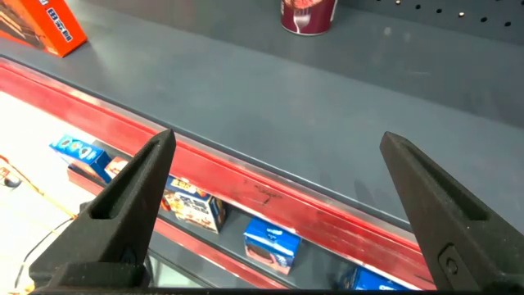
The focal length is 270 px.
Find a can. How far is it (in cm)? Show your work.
Location: (308, 15)
Edges: (282, 17), (332, 17)
Apparent size = 332 − 282 = 50 px
Real size ≈ 6.7 cm
Depth = focal length × real size / apparent size = 270 × 6.7 / 50 = 36.2 cm
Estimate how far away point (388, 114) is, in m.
0.285
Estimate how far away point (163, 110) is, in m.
0.275
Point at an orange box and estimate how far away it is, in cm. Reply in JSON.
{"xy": [38, 24], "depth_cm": 28.3}
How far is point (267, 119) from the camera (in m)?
0.273
